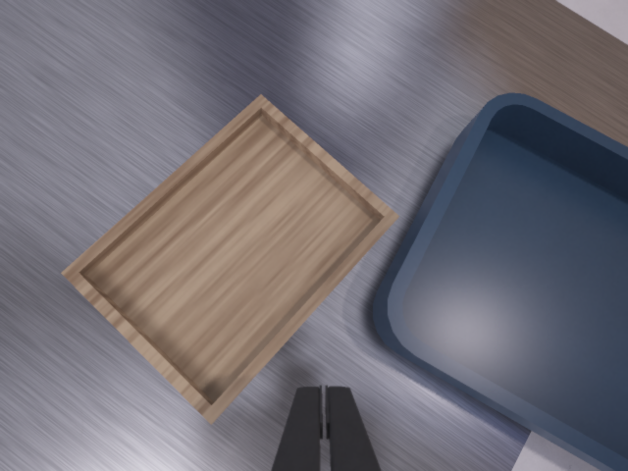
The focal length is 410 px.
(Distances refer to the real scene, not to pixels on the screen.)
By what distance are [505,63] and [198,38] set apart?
18.2 centimetres

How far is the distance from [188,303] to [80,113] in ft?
0.390

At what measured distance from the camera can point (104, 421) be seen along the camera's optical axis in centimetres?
18.8

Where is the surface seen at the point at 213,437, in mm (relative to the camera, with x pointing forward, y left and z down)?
(190, 46, 92)

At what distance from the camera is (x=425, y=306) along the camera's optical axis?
0.208m

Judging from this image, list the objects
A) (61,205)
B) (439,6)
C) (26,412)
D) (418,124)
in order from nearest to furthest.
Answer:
1. (26,412)
2. (61,205)
3. (418,124)
4. (439,6)

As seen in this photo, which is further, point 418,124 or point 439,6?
point 439,6

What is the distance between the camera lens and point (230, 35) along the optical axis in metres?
0.240

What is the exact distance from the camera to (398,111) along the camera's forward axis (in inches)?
9.32

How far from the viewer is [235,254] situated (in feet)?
0.679

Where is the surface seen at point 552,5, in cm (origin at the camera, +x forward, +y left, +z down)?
(26.3, -15.2, -14.6)

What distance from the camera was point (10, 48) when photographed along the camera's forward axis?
0.744 ft

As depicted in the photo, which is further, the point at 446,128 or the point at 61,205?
the point at 446,128

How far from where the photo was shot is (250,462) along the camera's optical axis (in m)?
0.188

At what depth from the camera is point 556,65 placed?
25.3 cm

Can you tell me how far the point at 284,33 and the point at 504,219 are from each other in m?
0.164

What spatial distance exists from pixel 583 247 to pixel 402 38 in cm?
15.7
